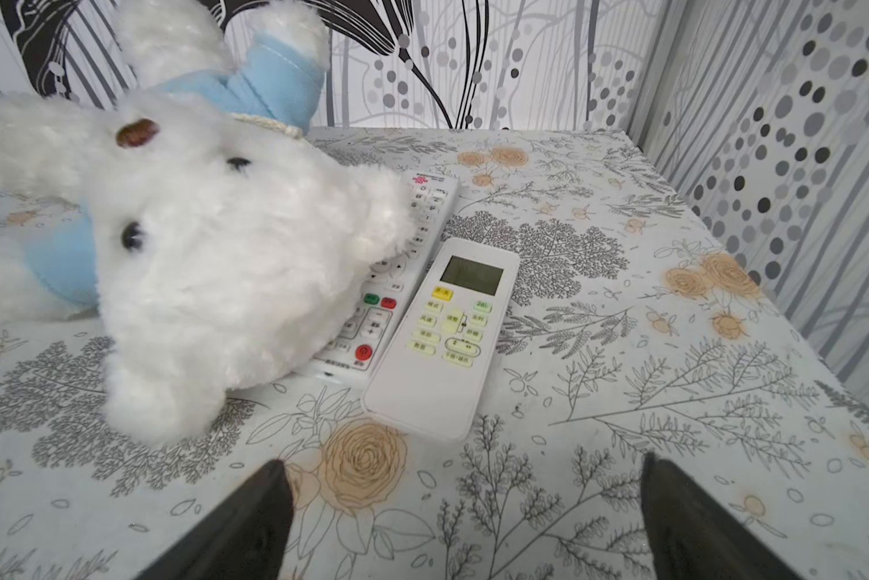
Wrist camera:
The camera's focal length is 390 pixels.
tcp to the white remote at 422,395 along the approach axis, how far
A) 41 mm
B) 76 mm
B)
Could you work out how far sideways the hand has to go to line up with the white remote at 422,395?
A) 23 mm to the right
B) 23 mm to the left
B)
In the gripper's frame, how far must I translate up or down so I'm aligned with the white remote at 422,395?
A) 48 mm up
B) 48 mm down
B)
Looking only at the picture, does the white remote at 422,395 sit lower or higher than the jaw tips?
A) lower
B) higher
B)
